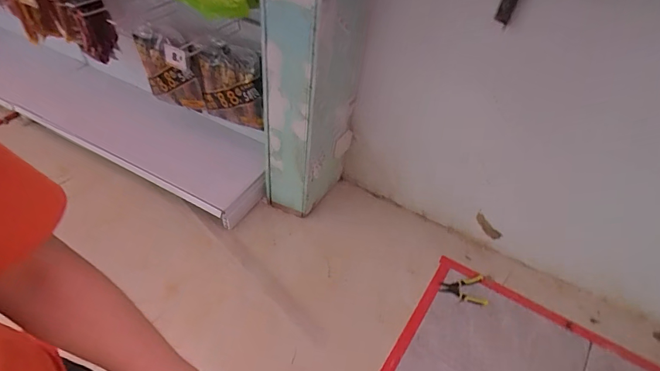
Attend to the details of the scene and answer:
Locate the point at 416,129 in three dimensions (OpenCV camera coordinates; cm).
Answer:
(30.1, -19.6, 136.4)

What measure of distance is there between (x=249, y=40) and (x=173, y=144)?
93.9 centimetres

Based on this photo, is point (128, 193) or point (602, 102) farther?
point (128, 193)

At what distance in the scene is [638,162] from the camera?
1160 millimetres

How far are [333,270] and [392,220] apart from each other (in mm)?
308

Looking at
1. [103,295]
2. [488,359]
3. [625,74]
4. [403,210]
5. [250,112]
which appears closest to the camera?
[103,295]

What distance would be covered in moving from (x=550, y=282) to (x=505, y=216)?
262 millimetres

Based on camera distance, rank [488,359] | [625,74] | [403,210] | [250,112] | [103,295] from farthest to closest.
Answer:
[403,210] > [250,112] > [488,359] > [625,74] > [103,295]

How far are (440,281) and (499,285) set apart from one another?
0.203 meters

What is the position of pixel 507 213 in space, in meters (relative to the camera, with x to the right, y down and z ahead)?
(0.630, 0.099, 1.394)

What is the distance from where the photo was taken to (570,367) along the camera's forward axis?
1.186 metres

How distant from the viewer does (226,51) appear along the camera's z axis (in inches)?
49.41

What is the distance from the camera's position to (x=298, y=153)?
1.283 metres

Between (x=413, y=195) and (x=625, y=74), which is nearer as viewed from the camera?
(x=625, y=74)

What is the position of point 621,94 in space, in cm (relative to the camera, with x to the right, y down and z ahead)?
(78.9, -24.7, 106.6)

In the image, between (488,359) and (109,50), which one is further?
(109,50)

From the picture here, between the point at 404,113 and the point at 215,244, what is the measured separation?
0.809m

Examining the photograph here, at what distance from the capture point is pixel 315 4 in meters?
0.886

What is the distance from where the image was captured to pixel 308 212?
149.6 cm

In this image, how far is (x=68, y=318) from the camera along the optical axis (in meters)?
0.336

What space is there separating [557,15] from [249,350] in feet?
4.076

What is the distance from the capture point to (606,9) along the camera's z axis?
0.858 m

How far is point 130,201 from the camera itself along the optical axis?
1.442m
